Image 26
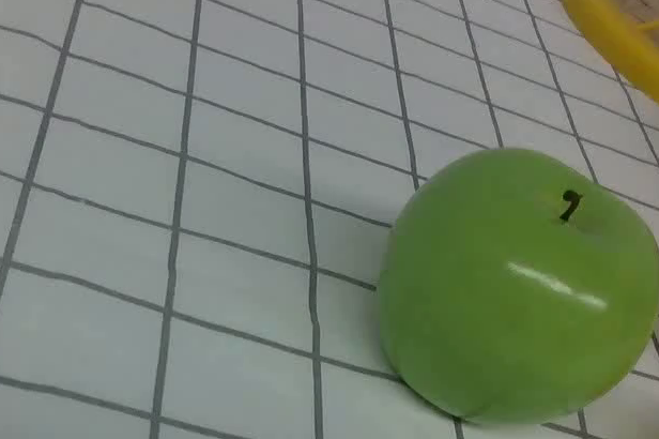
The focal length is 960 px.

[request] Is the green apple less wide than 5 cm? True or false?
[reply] False.
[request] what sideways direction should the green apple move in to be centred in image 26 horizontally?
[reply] left
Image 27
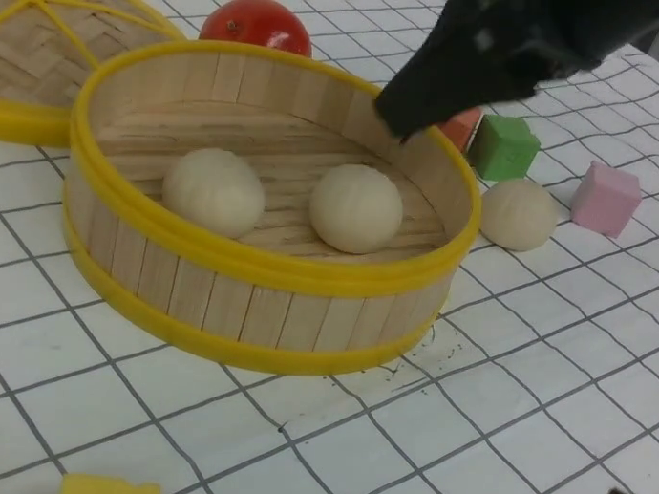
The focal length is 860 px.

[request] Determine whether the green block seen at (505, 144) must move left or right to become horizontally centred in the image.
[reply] left
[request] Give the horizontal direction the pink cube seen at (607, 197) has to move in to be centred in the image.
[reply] left
